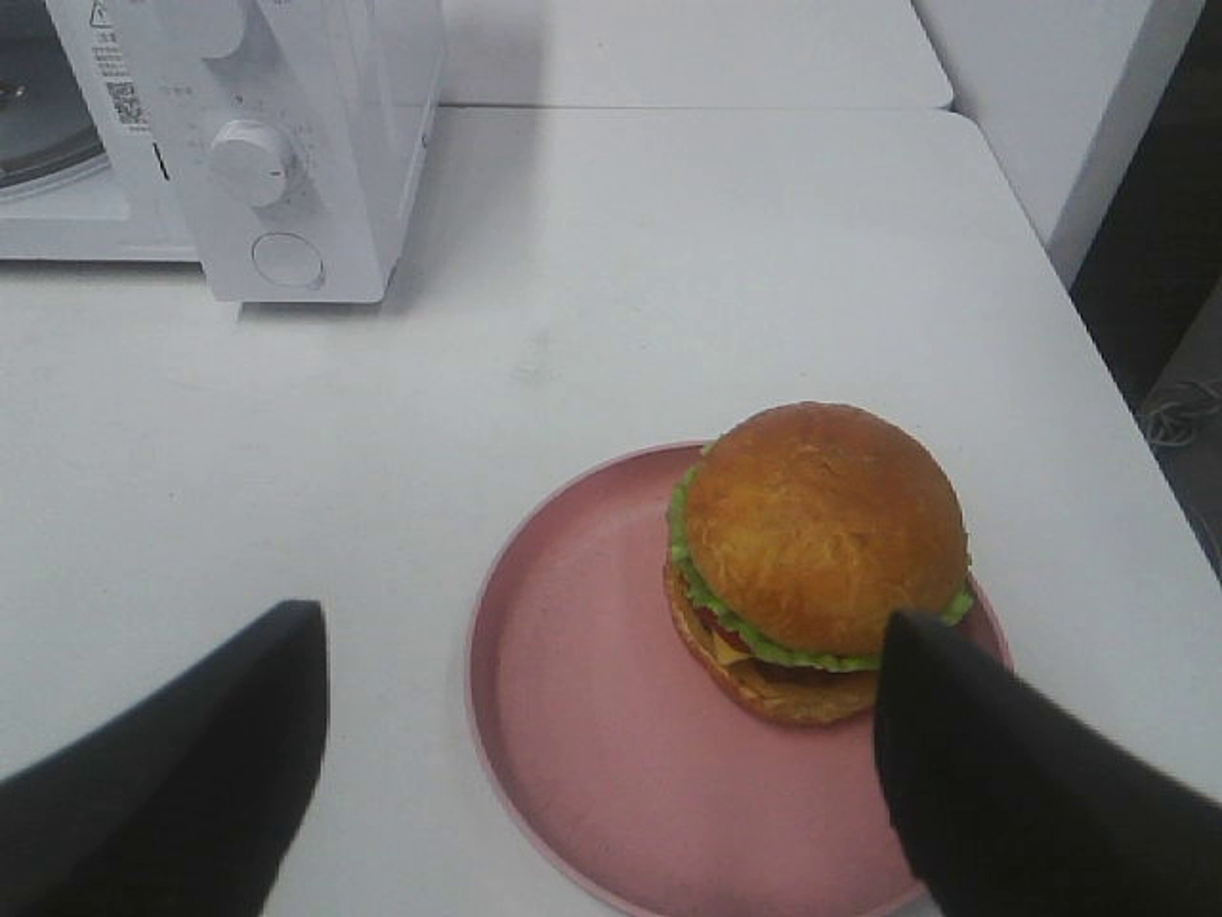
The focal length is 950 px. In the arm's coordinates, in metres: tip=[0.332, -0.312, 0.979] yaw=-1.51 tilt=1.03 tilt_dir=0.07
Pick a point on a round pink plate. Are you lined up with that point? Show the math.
Round pink plate: pixel (676, 803)
Spot straight below the gripper: below the image
Gap right in the image: about 0.024 m
Gap up in the image: about 0.056 m
Image right, in the arm's axes = (cos(yaw), sin(yaw)) = (cos(-1.51), sin(-1.51)) = (0.061, -0.998)
Image up, in the arm's axes = (-sin(yaw), cos(yaw)) = (0.998, 0.061)
Move = gap right * image right + gap up * image up = 0.024 * (0.061, -0.998) + 0.056 * (0.998, 0.061) = (0.057, -0.021) m
New position = tip + move = (0.332, -0.312) + (0.057, -0.021) = (0.389, -0.333) m
Distance to move = sqrt(0.057^2 + (-0.021)^2) = 0.061 m
Lined up (within 0.02 m)? 0.061 >= 0.02, so no
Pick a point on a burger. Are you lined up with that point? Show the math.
Burger: pixel (816, 520)
Spot straight below the gripper: below the image
Gap right in the image: about 0.070 m
Gap up in the image: about 0.122 m
Image right, in the arm's axes = (cos(yaw), sin(yaw)) = (cos(-1.51), sin(-1.51)) = (0.061, -0.998)
Image up, in the arm's axes = (-sin(yaw), cos(yaw)) = (0.998, 0.061)
Move = gap right * image right + gap up * image up = 0.070 * (0.061, -0.998) + 0.122 * (0.998, 0.061) = (0.126, -0.062) m
New position = tip + move = (0.332, -0.312) + (0.126, -0.062) = (0.458, -0.374) m
Distance to move = sqrt(0.126^2 + (-0.062)^2) = 0.140 m
Lined up (within 0.02 m)? 0.140 >= 0.02, so no
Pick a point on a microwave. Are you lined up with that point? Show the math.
Microwave: pixel (243, 138)
Spot straight below the gripper: below the image
Gap right in the image: about -0.163 m
Gap up in the image: about 0.321 m
Image right, in the arm's axes = (cos(yaw), sin(yaw)) = (cos(-1.51), sin(-1.51)) = (0.061, -0.998)
Image up, in the arm's axes = (-sin(yaw), cos(yaw)) = (0.998, 0.061)
Move = gap right * image right + gap up * image up = -0.163 * (0.061, -0.998) + 0.321 * (0.998, 0.061) = (0.310, 0.182) m
New position = tip + move = (0.332, -0.312) + (0.310, 0.182) = (0.642, -0.130) m
Distance to move = sqrt(0.310^2 + 0.182^2) = 0.359 m
Lined up (within 0.02 m)? 0.359 >= 0.02, so no
